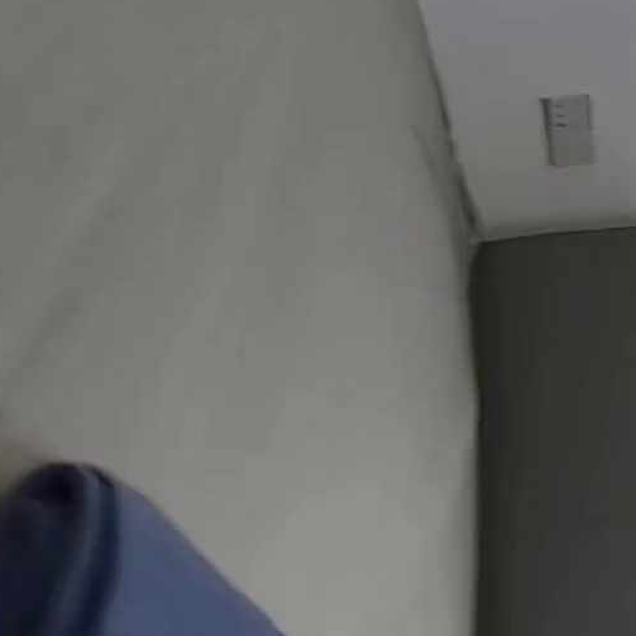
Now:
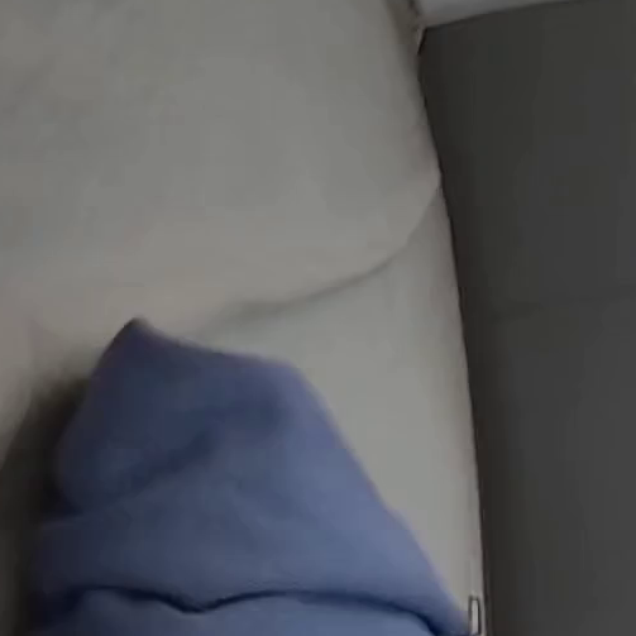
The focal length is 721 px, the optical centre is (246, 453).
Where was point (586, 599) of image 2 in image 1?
out of view
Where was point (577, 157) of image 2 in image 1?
[596, 387]
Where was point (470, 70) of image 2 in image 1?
[514, 290]
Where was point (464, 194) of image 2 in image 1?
[495, 410]
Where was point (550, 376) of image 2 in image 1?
[547, 585]
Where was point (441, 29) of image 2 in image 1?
[495, 246]
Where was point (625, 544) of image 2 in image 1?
out of view
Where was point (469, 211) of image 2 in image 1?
[497, 427]
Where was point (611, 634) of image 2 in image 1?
out of view
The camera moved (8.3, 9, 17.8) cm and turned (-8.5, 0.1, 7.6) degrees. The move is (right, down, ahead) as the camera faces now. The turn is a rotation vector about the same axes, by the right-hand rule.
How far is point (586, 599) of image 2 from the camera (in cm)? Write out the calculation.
Match in image 1: out of view, so can't triangulate
Depth ≈ 81.0 cm
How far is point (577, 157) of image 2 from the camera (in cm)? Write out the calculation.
Match in image 1: (596, 387)
Lens distortion: too large to triangulate
Depth ≈ 102.7 cm
